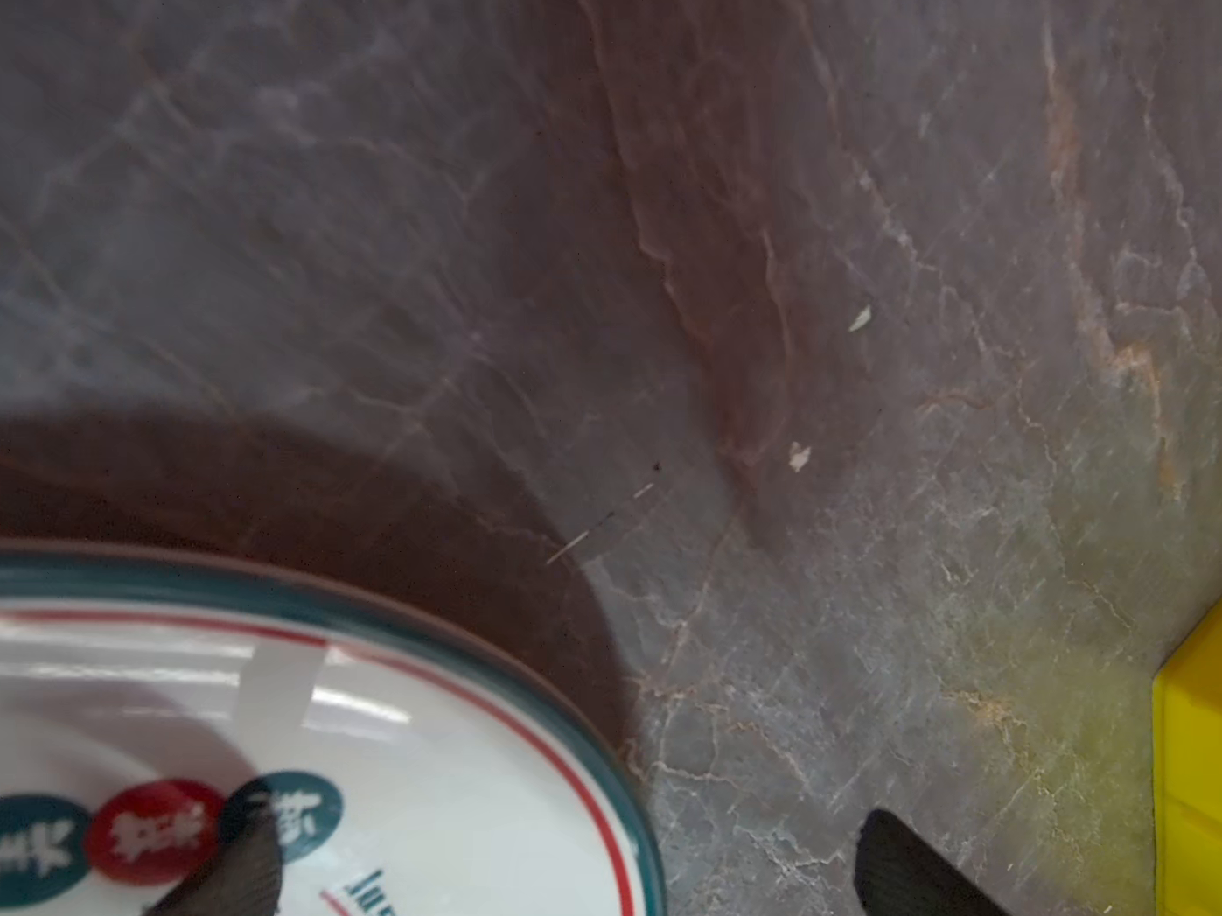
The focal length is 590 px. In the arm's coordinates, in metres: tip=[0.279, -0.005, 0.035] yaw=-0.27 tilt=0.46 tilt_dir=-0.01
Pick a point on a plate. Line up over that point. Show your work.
Plate: at (17, 724)
Where the gripper would land: (531, 774)
Gap right in the picture ≈ -0.068 m
Gap up in the picture ≈ 0.031 m
Picture right, in the arm's axes = (cos(yaw), sin(yaw)) = (cos(-0.27), sin(-0.27)) = (0.964, -0.267)
Picture up, in the arm's axes = (-sin(yaw), cos(yaw)) = (0.267, 0.964)
Move = gap right × picture right + gap up × picture up = -0.068 × (0.964, -0.267) + 0.031 × (0.267, 0.964) = (-0.057, 0.048) m
Target = tip + move = (0.279, -0.005) + (-0.057, 0.048) = (0.222, 0.043) m
Distance to move = √((-0.057)² + 0.048²) = 0.075 m
Lined up before moving (within 0.02 m)? 0.075 ≥ 0.02, so no
